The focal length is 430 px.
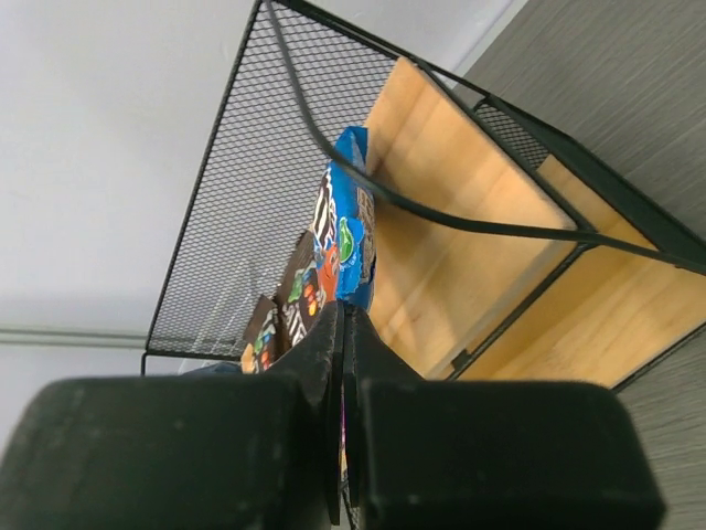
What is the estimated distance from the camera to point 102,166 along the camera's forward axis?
1.627 feet

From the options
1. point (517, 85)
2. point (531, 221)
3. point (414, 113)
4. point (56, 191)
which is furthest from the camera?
point (56, 191)

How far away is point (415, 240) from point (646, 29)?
23.9 cm

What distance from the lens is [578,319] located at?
0.938 ft

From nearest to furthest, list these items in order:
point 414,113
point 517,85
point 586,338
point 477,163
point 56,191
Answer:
point 477,163
point 414,113
point 586,338
point 517,85
point 56,191

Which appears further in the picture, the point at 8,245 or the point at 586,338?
the point at 8,245

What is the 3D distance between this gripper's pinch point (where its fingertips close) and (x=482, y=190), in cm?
7.5

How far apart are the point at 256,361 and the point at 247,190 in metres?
0.276

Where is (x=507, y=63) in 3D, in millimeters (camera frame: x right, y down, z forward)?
(139, -181, 387)

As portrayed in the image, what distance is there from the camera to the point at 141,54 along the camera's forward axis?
0.394m

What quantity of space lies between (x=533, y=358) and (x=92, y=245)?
23.48 inches

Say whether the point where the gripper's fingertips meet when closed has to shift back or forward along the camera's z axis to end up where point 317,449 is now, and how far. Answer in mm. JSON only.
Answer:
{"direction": "back", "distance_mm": 98}

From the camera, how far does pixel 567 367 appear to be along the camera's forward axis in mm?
288

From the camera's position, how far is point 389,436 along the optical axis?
32 mm

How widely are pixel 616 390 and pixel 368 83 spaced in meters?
0.243

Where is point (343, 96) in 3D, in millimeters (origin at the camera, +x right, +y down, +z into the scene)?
(-6, -96, 248)

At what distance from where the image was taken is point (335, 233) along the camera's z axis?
0.159 m

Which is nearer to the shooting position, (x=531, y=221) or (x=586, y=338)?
(x=531, y=221)

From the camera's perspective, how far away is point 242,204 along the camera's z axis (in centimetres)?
53.0

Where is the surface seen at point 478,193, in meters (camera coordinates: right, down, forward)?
(0.050, -0.029, 0.175)

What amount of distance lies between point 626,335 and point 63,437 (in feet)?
0.972

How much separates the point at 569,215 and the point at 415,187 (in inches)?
3.14

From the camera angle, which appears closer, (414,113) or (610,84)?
(414,113)

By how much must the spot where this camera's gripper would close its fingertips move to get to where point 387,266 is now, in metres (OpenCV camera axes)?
(0.020, -0.017, 0.071)

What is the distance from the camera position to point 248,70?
221 millimetres

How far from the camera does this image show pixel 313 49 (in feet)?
0.734

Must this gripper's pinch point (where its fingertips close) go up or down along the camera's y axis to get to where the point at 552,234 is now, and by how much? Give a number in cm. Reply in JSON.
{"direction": "up", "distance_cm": 2.7}
